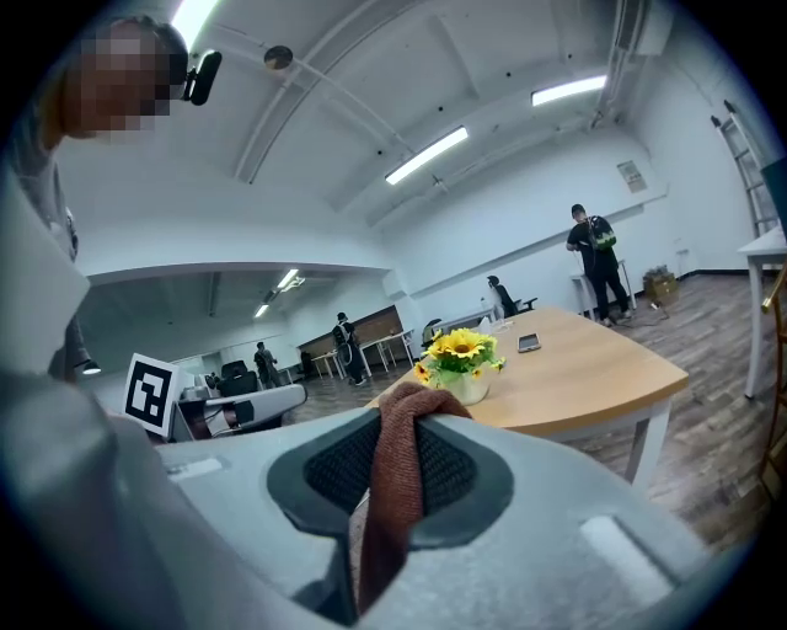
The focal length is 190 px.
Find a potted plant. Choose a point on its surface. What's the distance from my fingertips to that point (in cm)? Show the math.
Where the fingertips would meet: pixel (383, 402), depth ≈ 10.7 cm
Potted plant: pixel (458, 359), depth ≈ 38.2 cm
Ahead = object depth − fingertip depth = 38.2 − 10.7 = 27.5 cm
Right of the fingertips ≈ 14.1 cm
Down from the fingertips ≈ 4.3 cm
Distance = √(ahead² + right² + down²) = √(27.5² + 14.1² + 4.3²) = 31.2 cm
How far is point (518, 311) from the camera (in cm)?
248.1
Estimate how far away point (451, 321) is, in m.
2.808
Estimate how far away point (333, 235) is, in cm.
279.8
